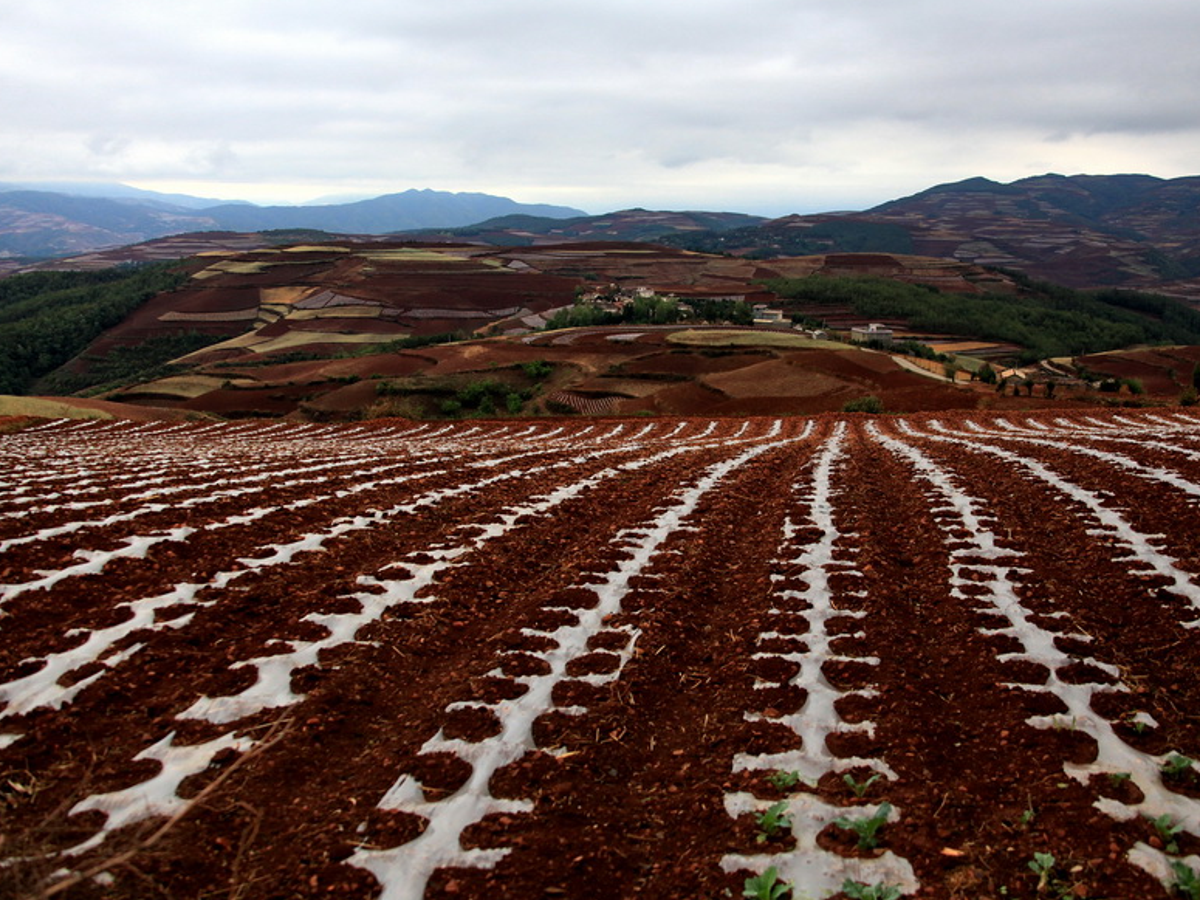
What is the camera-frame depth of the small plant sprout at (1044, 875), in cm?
346.2
